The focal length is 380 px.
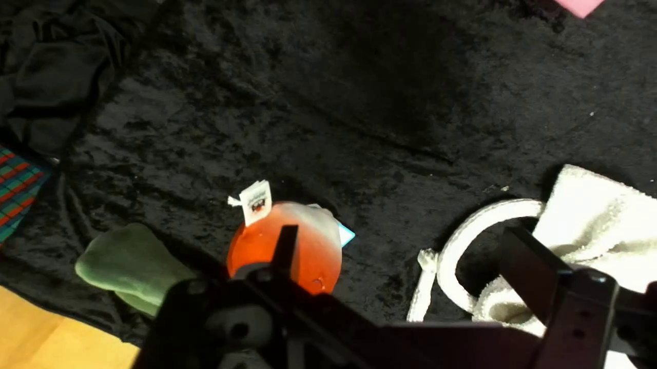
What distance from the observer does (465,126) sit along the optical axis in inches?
9.87

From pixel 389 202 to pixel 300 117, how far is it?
0.298 feet

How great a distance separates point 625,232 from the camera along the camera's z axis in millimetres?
247

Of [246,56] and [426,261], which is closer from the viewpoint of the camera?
[246,56]

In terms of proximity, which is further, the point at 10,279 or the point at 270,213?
the point at 10,279

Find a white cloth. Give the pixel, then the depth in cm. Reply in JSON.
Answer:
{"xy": [605, 221], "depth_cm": 25.4}

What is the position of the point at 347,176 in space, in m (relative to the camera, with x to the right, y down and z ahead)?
(0.012, -0.008, 0.267)

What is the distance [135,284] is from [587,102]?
310 millimetres

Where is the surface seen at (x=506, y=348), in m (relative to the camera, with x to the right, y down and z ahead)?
(0.041, 0.038, 0.088)

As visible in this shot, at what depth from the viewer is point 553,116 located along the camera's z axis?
0.813 ft

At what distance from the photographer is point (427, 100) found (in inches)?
9.53

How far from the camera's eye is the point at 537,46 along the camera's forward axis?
0.228 meters

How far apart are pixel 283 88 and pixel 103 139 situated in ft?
0.411

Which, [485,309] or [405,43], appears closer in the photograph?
[405,43]

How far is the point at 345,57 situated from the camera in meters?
0.229

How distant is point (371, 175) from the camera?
0.267m

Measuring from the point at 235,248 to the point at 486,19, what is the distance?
0.662 ft

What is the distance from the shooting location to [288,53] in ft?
0.745
